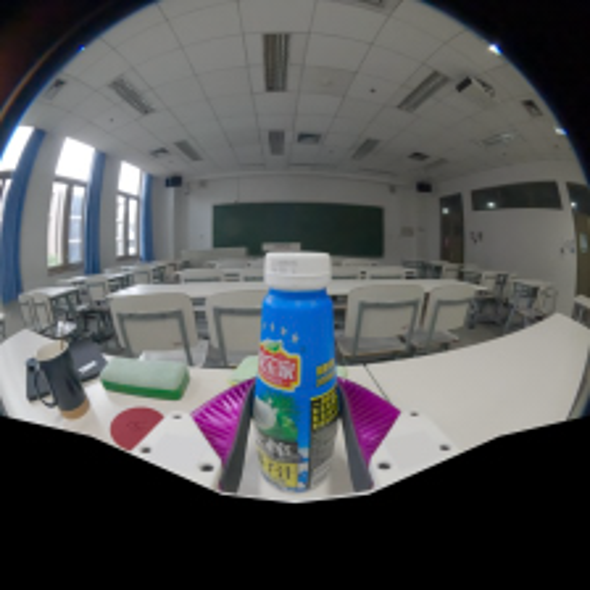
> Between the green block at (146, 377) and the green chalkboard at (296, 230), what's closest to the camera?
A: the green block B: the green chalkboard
A
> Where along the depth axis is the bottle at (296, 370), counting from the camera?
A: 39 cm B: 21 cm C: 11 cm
C
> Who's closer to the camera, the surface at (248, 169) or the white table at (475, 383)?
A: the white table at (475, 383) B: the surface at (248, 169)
A
